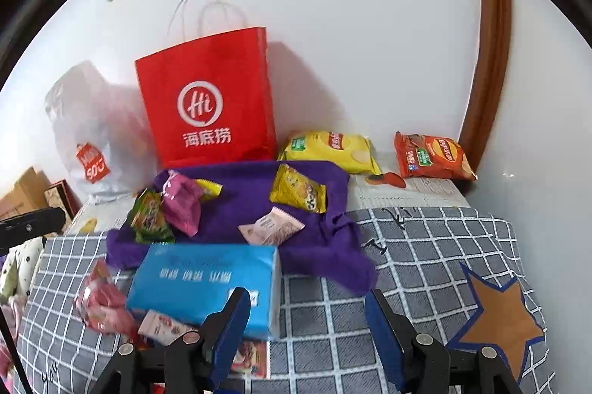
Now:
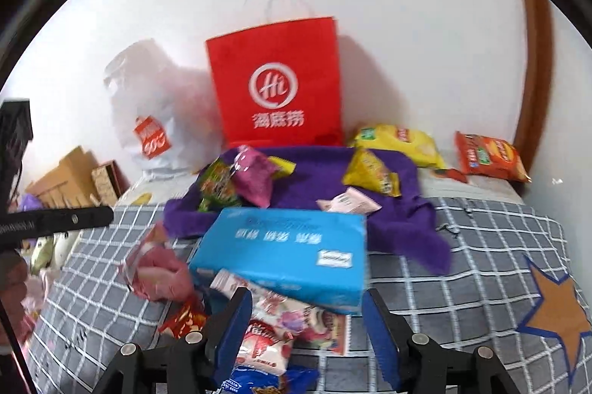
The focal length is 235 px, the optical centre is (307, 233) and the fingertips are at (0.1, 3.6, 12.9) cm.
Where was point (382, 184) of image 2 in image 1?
[306, 201]
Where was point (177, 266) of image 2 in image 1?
[119, 300]
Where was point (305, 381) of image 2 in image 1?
out of view
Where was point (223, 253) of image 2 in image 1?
[151, 293]
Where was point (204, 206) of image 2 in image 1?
[139, 236]
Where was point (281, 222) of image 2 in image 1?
[197, 260]
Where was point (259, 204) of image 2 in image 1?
[187, 231]
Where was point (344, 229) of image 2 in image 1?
[254, 265]
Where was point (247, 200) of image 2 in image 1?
[177, 228]
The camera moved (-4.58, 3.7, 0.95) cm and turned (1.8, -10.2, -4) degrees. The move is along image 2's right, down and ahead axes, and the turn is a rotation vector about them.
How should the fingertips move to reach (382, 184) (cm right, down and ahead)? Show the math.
In image 1: (306, 201)
Lens distortion: too large to triangulate
Estimated depth ≈ 31.5 cm
Right of the camera ≈ 10.6 cm
Down from the camera ≈ -6.9 cm
From the fingertips = (right, down, depth) − fingertips = (10.6, -6.9, 31.5) − (0.1, 3.6, 12.9) = (10.5, -10.5, 18.6) cm
Would the fingertips close on that exact spot? no
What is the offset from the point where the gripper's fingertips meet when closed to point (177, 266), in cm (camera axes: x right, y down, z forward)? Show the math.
In image 1: (119, 300)
Lens distortion: too large to triangulate
Estimated depth ≈ 21.7 cm
Right of the camera ≈ -13.6 cm
Down from the camera ≈ 3.4 cm
From the fingertips = (right, down, depth) − fingertips = (-13.6, 3.4, 21.7) − (0.1, 3.6, 12.9) = (-13.7, -0.2, 8.8) cm
Would the fingertips close on that exact spot? no
